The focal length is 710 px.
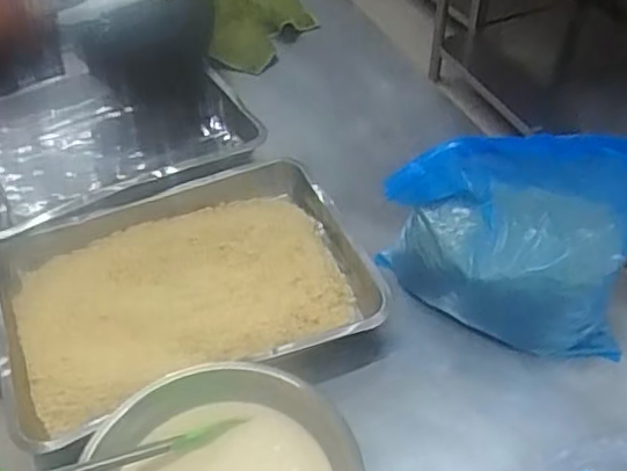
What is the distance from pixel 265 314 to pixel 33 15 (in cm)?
66.0

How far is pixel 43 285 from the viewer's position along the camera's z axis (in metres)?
0.792

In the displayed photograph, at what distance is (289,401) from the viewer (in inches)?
25.82

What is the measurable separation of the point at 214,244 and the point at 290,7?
529mm

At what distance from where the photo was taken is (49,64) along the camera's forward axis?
103.4cm

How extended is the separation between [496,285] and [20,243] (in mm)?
533

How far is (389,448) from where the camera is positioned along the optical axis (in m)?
0.695

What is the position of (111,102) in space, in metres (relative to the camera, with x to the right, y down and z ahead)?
(-0.295, -0.194, 1.041)

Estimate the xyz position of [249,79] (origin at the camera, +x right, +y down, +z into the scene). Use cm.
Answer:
(-10.1, -24.7, 112.1)

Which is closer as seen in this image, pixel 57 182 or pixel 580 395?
pixel 580 395

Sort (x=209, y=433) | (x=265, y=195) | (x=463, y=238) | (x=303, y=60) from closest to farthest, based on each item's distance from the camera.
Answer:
(x=209, y=433) < (x=463, y=238) < (x=265, y=195) < (x=303, y=60)

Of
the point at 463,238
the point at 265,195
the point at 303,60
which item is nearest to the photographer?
the point at 463,238

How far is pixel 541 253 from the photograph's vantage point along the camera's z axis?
0.675 meters

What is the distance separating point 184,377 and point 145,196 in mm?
280

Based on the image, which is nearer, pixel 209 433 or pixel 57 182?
pixel 209 433

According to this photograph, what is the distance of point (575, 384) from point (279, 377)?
1.019 ft

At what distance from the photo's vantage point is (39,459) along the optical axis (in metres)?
0.631

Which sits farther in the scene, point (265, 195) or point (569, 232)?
point (265, 195)

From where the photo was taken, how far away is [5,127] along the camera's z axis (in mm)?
997

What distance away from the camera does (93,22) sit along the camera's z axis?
1.085 m

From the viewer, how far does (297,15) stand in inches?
46.83

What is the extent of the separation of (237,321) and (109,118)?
454mm

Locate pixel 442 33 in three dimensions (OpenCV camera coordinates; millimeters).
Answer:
(461, -724, 2520)
